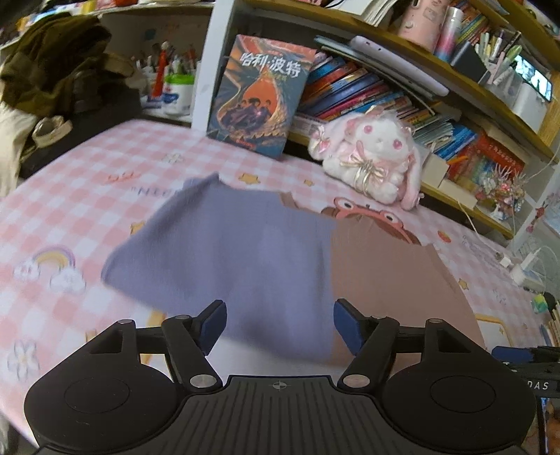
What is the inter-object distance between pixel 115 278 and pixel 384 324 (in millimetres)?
192

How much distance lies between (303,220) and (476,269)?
0.374 meters

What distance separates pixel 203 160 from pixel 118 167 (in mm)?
147

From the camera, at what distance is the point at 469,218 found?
0.528 meters

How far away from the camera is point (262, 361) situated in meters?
0.192

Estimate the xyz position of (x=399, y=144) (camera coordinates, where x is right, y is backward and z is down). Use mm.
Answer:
(215, -418, -178)

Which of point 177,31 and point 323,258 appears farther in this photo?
point 177,31

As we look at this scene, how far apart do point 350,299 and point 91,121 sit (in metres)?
0.555

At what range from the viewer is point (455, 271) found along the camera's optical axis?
0.381 metres

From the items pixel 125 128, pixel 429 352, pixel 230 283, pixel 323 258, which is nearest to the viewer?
pixel 429 352

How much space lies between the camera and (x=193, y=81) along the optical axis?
519mm

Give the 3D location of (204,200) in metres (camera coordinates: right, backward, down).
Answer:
(-0.091, -0.302, -0.049)

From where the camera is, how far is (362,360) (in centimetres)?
7.0

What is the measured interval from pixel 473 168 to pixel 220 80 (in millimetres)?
654

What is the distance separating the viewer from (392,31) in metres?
0.356

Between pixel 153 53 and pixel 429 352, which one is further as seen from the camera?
pixel 153 53

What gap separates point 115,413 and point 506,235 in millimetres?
899

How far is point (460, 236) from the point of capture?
1.626ft

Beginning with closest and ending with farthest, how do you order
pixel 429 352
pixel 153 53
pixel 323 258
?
pixel 429 352, pixel 323 258, pixel 153 53

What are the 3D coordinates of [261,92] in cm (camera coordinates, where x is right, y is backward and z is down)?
(-3.6, -43.6, -28.2)

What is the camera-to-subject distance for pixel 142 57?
57.4 cm

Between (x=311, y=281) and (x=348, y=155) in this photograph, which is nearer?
(x=311, y=281)

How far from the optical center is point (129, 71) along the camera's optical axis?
0.494m
